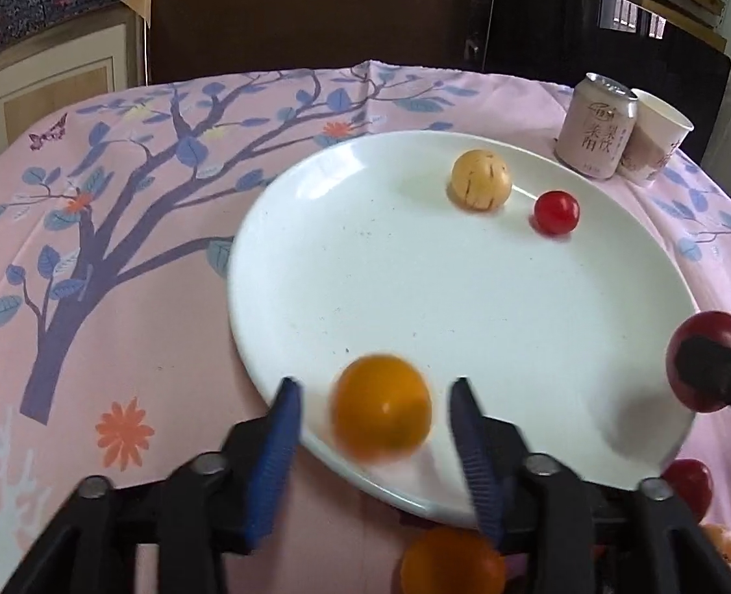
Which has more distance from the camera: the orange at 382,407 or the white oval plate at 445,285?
the white oval plate
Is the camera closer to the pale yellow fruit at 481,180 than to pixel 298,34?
yes
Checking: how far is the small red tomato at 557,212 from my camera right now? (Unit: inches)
~9.2 inches
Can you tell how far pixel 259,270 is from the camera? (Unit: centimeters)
~18.0 centimeters
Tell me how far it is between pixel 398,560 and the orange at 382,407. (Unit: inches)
~2.6 inches
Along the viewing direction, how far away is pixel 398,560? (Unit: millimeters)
~128 millimeters
